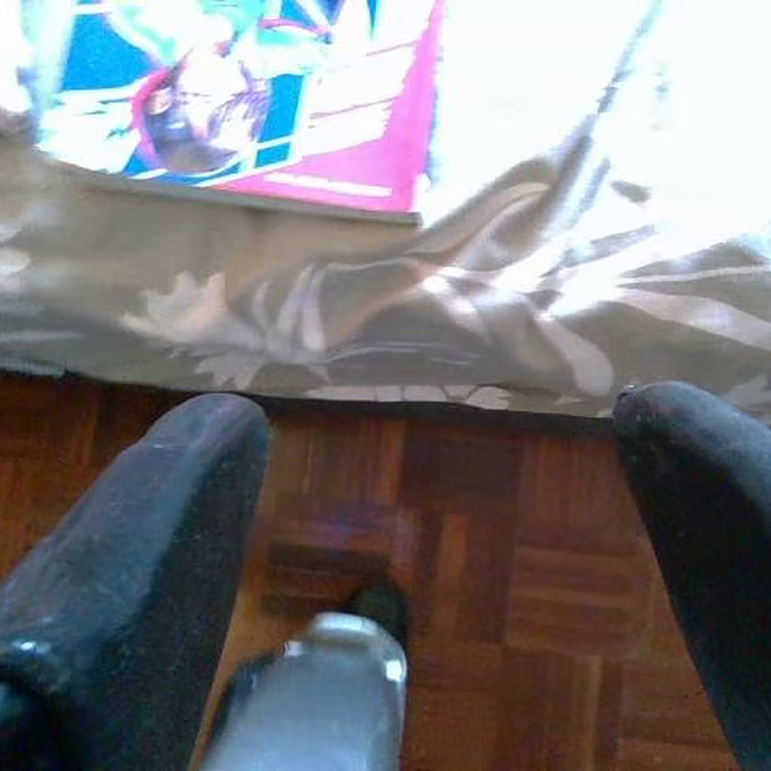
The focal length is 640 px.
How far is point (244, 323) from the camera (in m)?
0.349
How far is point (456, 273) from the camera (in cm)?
33.0
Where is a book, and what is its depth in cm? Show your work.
Location: (293, 105)
Endpoints: (60, 77), (432, 112)
Span in pixels = √((432 − 60)² + (112 − 77)²) = 374 px
Real span ≈ 16.9 cm
Distance from the camera = focal length × real span / span in pixels = 640 × 16.9 / 374 = 28.9 cm
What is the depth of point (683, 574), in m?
0.083
